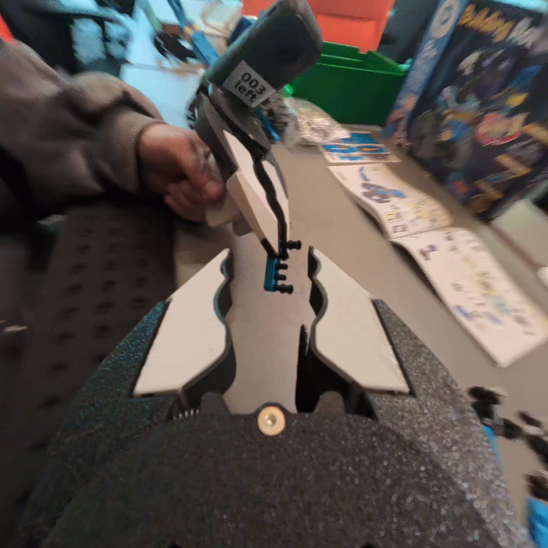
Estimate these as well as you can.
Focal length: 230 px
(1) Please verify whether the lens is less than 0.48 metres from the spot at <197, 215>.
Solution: Yes.
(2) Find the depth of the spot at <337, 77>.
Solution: Roughly 0.460 metres.
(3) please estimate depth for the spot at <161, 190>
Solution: Roughly 0.249 metres.
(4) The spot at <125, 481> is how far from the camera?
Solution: Roughly 0.043 metres.
